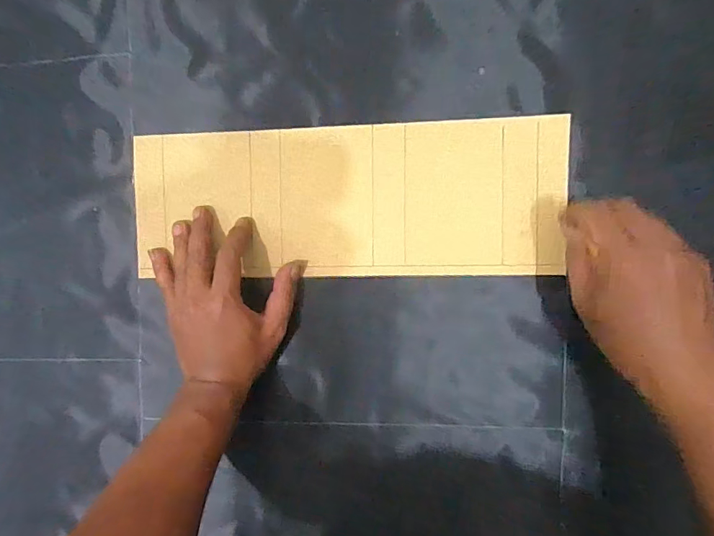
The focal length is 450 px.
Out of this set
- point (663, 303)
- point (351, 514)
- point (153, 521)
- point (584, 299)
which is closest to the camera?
point (153, 521)

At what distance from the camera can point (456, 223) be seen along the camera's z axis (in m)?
0.393

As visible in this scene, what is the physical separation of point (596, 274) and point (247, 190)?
28.2cm

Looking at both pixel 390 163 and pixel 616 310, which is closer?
pixel 616 310

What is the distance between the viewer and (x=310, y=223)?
0.396 meters

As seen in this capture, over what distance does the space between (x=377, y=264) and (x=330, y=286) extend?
0.047m

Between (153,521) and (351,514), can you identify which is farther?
(351,514)

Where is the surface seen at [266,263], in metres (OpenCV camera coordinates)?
(-0.083, -0.004, 0.396)

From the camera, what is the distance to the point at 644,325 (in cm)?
30.1

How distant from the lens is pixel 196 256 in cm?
36.9

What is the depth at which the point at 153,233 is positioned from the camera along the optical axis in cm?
39.9

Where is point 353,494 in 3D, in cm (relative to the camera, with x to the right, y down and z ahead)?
(-0.4, 21.3, 40.7)

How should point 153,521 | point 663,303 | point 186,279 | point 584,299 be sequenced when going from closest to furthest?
point 153,521 < point 663,303 < point 584,299 < point 186,279

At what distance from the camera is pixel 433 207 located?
0.392m

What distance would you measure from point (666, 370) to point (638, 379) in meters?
0.018

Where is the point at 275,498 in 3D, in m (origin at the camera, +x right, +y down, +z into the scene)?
(-0.077, 0.217, 0.403)

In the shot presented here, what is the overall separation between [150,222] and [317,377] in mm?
209

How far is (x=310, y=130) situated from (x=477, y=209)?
15.8 cm

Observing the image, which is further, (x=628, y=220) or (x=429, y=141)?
(x=429, y=141)

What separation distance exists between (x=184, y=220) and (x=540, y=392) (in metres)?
0.343

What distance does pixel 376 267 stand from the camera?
393mm

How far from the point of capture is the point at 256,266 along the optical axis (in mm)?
393

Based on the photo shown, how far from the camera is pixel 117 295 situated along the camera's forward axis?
36.10 inches
